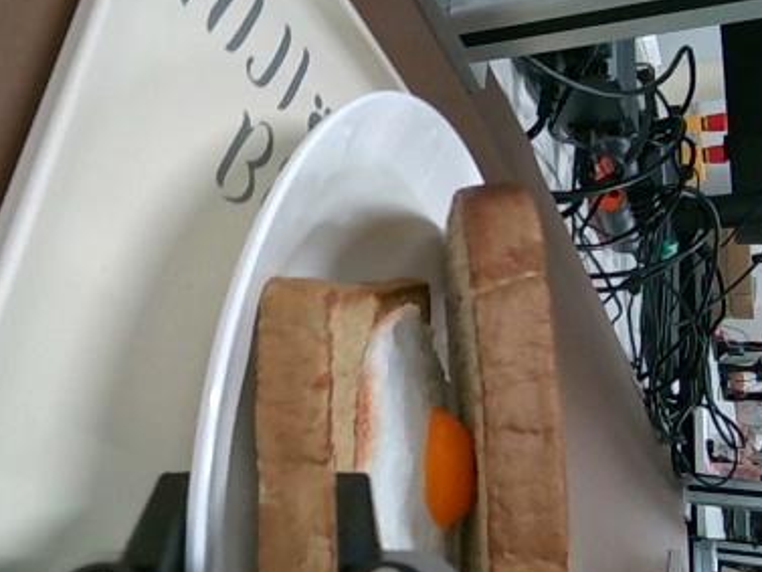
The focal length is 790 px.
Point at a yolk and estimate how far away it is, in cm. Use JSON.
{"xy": [449, 465], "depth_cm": 20.9}
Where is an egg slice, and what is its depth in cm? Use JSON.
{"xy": [405, 405], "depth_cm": 20.7}
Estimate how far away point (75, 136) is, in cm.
16.7
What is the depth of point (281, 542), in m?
0.172
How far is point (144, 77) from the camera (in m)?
0.187
